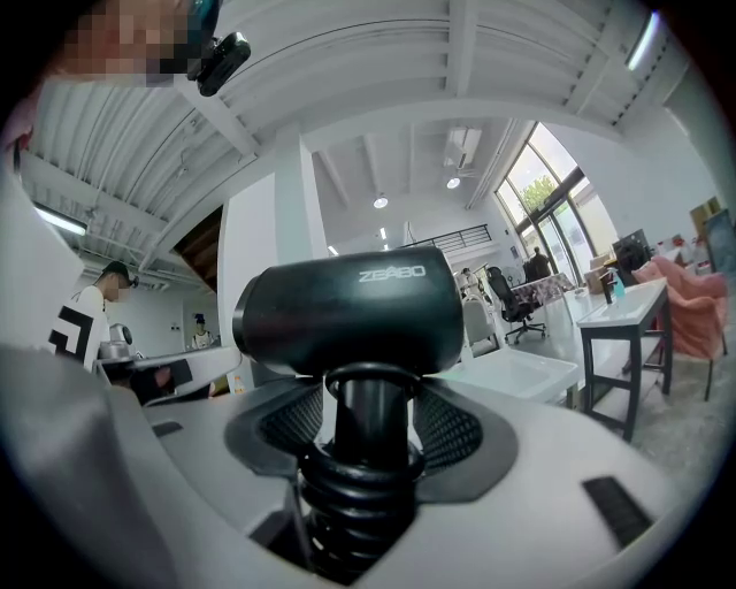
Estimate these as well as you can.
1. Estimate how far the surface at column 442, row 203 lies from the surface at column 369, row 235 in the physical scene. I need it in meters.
2.904 m
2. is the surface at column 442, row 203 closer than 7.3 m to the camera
Yes
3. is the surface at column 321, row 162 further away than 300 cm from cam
Yes
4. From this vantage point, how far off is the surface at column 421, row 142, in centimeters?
365.0 cm
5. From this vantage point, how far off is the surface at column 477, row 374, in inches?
23.7 in
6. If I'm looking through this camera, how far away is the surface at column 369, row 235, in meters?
6.140 m
